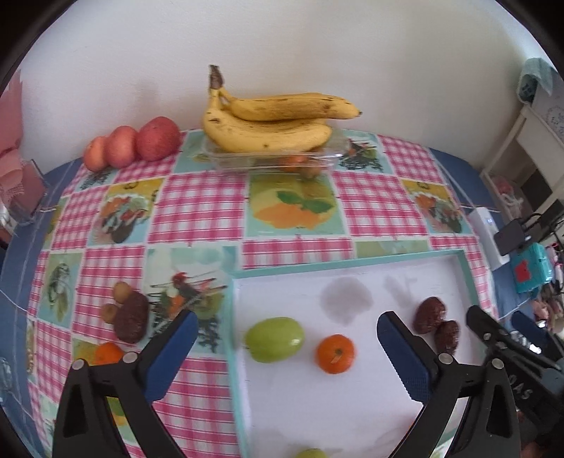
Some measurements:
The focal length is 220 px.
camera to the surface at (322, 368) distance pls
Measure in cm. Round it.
The z-distance from the camera to the surface at (322, 368) is 16cm.
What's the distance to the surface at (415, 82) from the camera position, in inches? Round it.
The depth of the surface at (415, 82) is 10in.
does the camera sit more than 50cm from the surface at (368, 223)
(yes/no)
No
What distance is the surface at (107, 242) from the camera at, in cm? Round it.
Seen from the camera, the surface at (107, 242) lies at a depth of 22cm.
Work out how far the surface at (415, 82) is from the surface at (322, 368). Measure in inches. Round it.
The surface at (415, 82) and the surface at (322, 368) sit about 19in from each other.
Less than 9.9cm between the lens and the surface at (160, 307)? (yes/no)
No
